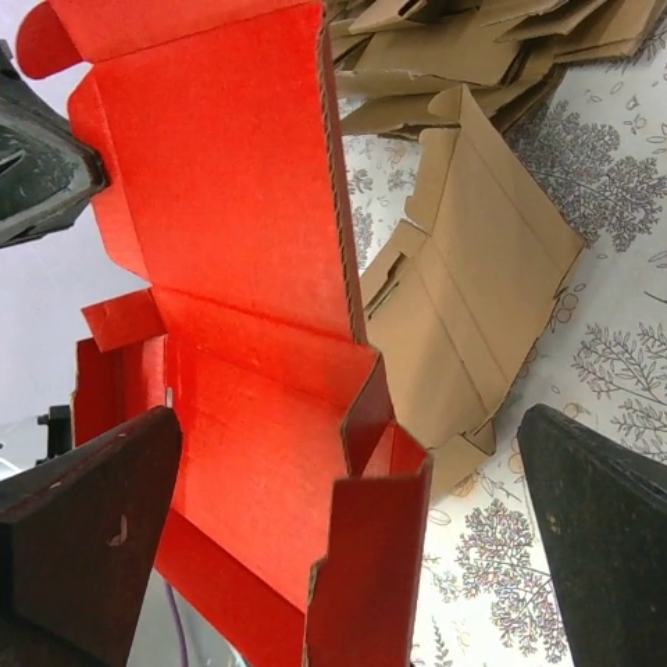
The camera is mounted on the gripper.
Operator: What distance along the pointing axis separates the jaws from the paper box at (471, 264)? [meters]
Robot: 0.177
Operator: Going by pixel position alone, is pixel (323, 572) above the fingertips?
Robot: no
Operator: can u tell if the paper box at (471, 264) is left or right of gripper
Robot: right
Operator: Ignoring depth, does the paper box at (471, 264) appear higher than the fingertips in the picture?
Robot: yes
